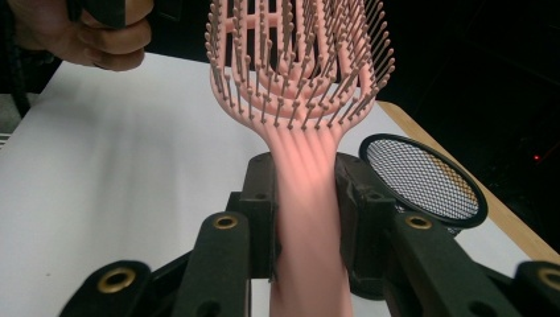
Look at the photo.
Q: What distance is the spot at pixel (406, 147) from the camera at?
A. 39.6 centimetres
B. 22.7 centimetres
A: B. 22.7 centimetres
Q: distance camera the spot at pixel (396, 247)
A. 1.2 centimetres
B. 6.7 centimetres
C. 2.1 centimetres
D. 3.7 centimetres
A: B. 6.7 centimetres
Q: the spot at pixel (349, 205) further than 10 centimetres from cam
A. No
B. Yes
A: A. No
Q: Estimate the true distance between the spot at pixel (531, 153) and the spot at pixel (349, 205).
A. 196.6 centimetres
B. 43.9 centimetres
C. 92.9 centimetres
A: A. 196.6 centimetres
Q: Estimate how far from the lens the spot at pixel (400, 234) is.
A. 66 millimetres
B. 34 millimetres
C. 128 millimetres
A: A. 66 millimetres
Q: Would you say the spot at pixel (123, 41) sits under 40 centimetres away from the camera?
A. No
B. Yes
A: B. Yes
